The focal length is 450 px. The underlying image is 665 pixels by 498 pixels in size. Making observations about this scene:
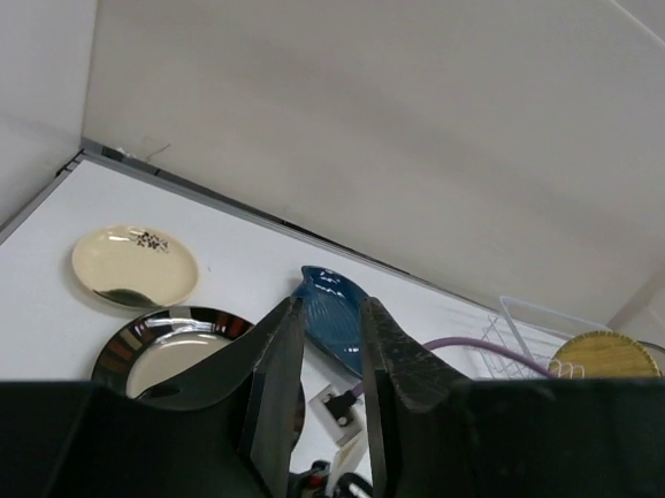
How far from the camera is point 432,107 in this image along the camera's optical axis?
736 mm

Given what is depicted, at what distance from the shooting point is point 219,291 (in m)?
0.62

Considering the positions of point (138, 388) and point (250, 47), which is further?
point (250, 47)

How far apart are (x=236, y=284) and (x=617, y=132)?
699mm

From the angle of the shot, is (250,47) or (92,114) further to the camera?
(92,114)

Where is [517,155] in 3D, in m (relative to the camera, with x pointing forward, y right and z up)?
(0.791, 0.329, 0.166)

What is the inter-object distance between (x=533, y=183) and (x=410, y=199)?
23.2cm

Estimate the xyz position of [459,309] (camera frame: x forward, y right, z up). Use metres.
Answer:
(0.887, 0.254, -0.121)

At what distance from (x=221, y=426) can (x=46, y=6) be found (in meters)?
0.61

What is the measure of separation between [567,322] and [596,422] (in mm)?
1135

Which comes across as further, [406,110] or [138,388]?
[406,110]

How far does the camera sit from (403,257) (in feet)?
2.98

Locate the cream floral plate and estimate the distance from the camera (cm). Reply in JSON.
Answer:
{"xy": [132, 267], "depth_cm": 58.4}

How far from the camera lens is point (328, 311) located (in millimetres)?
673

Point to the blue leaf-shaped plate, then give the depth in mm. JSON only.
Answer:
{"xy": [321, 283], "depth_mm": 706}

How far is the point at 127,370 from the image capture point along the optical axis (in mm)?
458

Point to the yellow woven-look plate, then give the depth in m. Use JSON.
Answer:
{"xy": [603, 352], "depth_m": 0.733}

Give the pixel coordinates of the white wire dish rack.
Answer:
[528, 329]

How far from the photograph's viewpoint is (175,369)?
0.49 metres

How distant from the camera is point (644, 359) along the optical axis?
0.68 metres

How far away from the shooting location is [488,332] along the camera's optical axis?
2.849 feet
